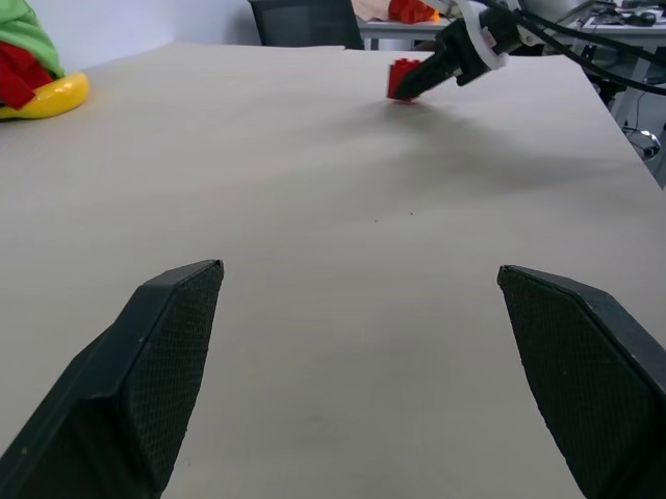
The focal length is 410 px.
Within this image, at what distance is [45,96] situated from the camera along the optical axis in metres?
0.467

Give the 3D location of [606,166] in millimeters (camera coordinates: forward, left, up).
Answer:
(342, -231, 71)

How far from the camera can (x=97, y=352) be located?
6.1cm

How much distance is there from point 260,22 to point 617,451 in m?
1.117

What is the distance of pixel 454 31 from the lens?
1.277 feet

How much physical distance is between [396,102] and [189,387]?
18.58 inches

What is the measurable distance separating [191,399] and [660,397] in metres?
0.077

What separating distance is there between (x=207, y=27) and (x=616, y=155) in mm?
849

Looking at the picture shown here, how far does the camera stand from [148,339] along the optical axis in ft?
0.207

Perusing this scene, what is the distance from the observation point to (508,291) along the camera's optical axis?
9.9cm

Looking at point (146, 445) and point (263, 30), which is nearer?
point (146, 445)

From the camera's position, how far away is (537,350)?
0.274 ft

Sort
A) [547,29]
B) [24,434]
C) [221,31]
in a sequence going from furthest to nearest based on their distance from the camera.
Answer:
[221,31] → [547,29] → [24,434]

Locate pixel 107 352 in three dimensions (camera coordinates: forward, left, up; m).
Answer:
(0.061, 0.034, -0.015)

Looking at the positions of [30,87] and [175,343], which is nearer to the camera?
[175,343]

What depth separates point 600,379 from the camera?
0.213 feet

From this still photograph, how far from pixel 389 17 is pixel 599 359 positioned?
1349 millimetres

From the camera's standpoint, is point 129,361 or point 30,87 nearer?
point 129,361

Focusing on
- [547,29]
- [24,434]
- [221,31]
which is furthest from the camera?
[221,31]

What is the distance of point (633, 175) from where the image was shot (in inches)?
12.99

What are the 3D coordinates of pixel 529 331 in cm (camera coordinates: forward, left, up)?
(8.7, -4.2, -1.7)

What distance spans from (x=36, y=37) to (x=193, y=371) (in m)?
0.538

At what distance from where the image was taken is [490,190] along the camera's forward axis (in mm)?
308
